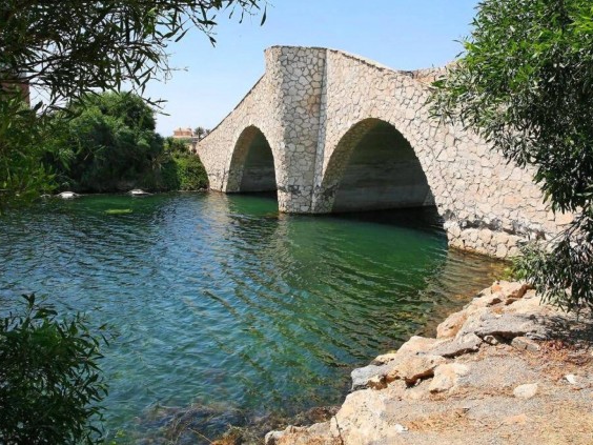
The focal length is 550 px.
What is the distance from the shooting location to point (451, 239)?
51.1 ft

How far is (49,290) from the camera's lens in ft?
36.1

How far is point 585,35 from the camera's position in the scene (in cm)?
473

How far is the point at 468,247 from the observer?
589 inches

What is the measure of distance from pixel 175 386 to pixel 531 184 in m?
9.42

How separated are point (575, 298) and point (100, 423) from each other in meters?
5.41

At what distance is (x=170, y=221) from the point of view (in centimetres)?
2077

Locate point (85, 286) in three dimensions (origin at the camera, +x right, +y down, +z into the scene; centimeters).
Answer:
(-443, 135, 1145)

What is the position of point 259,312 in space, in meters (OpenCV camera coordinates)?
(-0.69, 1.66, 10.05)

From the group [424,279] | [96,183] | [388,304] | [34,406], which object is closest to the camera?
[34,406]

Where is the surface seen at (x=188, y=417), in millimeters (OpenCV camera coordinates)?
(-1227, 2214, 6214)

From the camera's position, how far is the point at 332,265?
1379cm

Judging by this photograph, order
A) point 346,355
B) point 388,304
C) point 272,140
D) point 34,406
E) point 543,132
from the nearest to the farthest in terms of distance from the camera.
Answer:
1. point 34,406
2. point 543,132
3. point 346,355
4. point 388,304
5. point 272,140

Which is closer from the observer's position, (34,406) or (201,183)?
(34,406)

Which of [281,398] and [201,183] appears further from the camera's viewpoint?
[201,183]

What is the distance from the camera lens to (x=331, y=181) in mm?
21661

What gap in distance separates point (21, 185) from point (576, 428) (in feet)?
13.8

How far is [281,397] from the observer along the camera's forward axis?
674cm

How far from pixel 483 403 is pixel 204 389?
3534 millimetres

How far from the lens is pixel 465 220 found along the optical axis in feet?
48.9

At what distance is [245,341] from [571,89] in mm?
5730

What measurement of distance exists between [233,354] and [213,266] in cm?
569

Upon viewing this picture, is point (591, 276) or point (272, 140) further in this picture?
point (272, 140)
